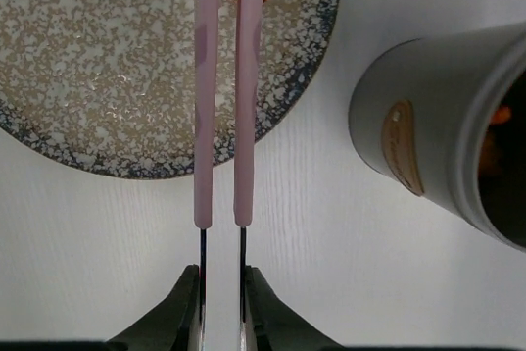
Q1. Estimate the left/right move needed to align the gripper with the speckled plate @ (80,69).
A1. Left by 106 mm

Q2. how much further forward from fingertips to the speckled plate
A2. 175 mm

